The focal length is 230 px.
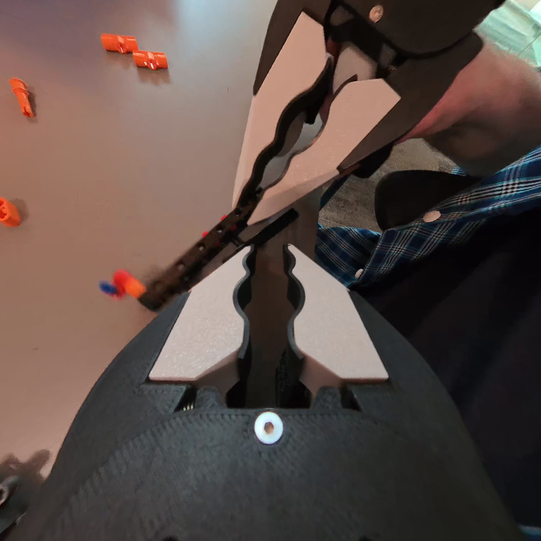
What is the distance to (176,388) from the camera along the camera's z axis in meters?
0.06

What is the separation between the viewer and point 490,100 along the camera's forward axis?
14.4 cm

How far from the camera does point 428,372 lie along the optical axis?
0.06 metres

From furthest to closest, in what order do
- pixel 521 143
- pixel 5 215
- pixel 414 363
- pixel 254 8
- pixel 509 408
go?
1. pixel 254 8
2. pixel 521 143
3. pixel 5 215
4. pixel 509 408
5. pixel 414 363

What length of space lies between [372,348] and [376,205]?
18.6 cm

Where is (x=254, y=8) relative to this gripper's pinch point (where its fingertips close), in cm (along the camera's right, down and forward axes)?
(-1.7, -26.2, 8.9)

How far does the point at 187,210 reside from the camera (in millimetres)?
161

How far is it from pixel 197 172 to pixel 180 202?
0.096 feet

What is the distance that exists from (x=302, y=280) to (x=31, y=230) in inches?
6.31

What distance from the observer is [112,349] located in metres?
0.13

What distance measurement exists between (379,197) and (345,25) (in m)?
0.14

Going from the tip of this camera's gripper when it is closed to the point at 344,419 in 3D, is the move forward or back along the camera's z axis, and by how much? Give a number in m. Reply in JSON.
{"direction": "back", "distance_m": 0.101}

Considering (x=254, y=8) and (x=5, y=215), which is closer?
(x=5, y=215)

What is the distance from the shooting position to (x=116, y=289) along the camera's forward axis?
0.440 feet

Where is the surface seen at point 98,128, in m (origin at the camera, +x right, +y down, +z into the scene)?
(-0.122, -0.100, 0.161)

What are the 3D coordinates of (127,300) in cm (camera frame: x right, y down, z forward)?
(-8.5, 1.8, 13.6)

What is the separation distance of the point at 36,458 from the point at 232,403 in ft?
0.30

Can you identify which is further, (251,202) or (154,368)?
(251,202)

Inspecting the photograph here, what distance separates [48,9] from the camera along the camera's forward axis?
0.579ft

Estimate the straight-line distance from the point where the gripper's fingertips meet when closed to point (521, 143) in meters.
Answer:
0.20

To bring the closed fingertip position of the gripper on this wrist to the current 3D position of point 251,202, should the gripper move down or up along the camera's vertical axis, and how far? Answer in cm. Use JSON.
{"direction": "up", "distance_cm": 2.9}

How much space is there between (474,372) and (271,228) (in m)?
0.14

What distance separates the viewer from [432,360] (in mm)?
129

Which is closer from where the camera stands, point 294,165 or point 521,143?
point 294,165

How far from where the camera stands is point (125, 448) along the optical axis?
46 millimetres

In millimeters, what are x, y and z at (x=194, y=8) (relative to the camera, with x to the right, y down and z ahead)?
(-73, -251, 218)

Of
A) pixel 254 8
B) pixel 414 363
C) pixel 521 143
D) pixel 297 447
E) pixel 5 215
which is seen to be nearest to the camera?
pixel 297 447
